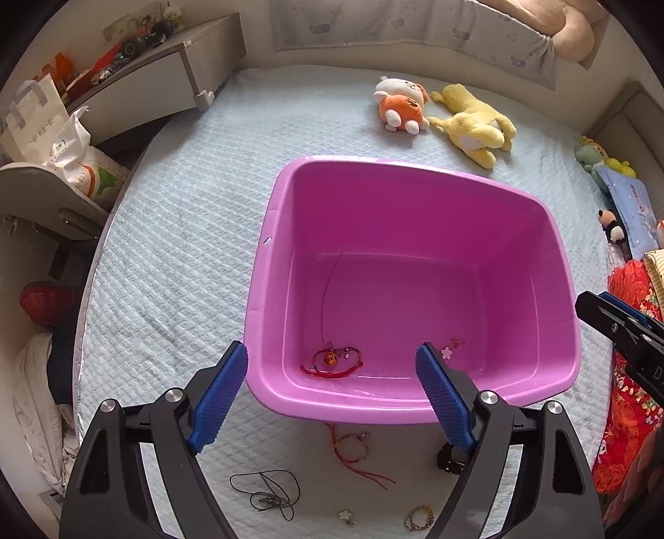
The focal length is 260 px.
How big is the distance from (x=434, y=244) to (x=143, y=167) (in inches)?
27.88

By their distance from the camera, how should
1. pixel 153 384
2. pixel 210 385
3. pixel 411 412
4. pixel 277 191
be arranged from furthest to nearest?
pixel 153 384 → pixel 277 191 → pixel 411 412 → pixel 210 385

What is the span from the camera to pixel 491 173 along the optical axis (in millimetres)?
507

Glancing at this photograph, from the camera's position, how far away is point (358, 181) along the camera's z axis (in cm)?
27.3

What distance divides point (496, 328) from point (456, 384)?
0.350m

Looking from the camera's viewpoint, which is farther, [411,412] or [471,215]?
[471,215]

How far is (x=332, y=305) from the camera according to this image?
0.383 metres

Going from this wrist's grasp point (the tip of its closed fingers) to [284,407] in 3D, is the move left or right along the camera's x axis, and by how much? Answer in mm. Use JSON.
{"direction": "left", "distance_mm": 35}

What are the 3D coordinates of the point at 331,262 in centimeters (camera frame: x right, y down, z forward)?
(-0.1, -2.4, 40.7)

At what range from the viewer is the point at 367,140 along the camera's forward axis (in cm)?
52.0

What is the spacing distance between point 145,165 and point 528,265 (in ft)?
2.803

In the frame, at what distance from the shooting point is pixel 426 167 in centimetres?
25.4

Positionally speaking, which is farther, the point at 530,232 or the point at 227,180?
the point at 227,180

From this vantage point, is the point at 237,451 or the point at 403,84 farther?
the point at 403,84

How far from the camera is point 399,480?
28.6cm

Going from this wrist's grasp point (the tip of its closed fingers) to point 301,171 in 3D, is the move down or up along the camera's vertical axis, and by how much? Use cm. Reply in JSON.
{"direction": "up", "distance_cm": 14.7}

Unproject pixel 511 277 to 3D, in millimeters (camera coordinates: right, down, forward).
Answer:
(277, 0, 325)

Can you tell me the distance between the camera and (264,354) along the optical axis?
0.624 ft

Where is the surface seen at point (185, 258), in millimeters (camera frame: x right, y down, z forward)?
(-265, -35, 405)

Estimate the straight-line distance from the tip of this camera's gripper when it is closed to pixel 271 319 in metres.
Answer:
0.096

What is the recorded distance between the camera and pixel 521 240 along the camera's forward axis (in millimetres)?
297

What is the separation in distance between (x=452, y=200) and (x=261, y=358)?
0.278 metres

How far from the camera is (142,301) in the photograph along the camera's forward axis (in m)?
0.376

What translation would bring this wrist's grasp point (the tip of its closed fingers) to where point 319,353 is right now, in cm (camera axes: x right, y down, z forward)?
(-1.8, 7.4, 22.6)

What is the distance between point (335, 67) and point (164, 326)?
940 mm

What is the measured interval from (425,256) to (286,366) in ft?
0.939

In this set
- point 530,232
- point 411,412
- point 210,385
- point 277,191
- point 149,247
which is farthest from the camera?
point 149,247
